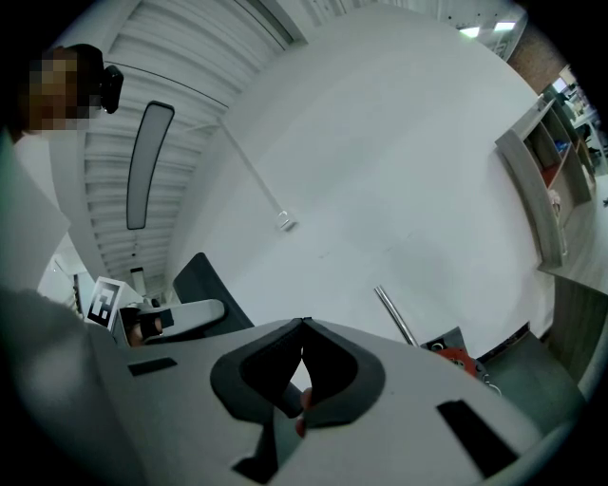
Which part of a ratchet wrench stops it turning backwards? The pawl
How much distance separates the camera from the spot at (398, 319)? Round it. Estimated at 42 cm.
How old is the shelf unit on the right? The photo can't tell me how old the shelf unit is.
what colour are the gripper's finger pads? Black
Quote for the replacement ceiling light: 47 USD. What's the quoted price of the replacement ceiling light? The replacement ceiling light is quoted at 47 USD.
What's the camera depth reading for point (215, 289)? Round it. Around 17 cm.
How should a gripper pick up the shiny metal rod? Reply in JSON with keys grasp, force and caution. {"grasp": "close the jaws across the rod's narrow width", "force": "firm enough to stop slipping", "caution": "check it isn't fixed to anything before lifting"}
Estimate depth: point (433, 230). Round it. Depth: 48 cm.
Point (326, 289) is how far from point (215, 289)? Round it. Roughly 63 cm.
